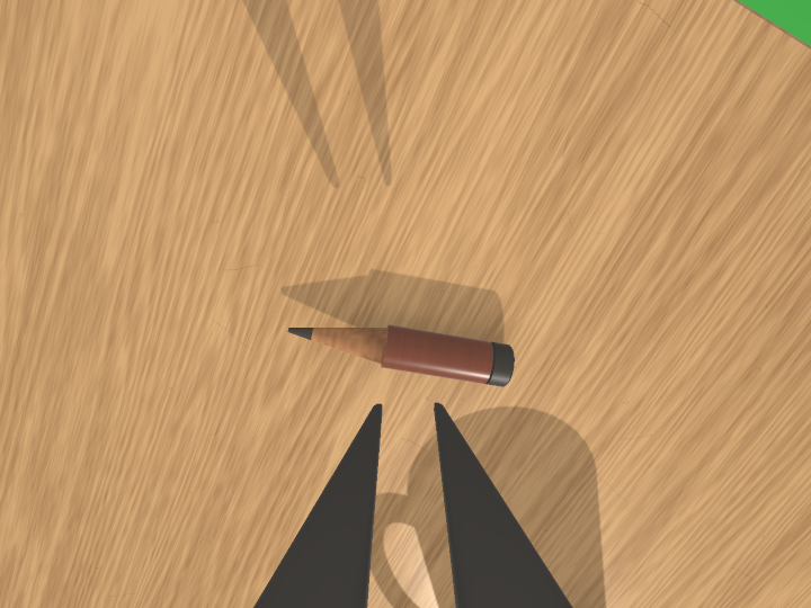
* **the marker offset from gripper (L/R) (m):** 0.006 right
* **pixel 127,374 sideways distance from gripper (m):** 0.122 left
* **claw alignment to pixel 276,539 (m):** 0.066 left / 0.104 down
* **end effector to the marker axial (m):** 0.029
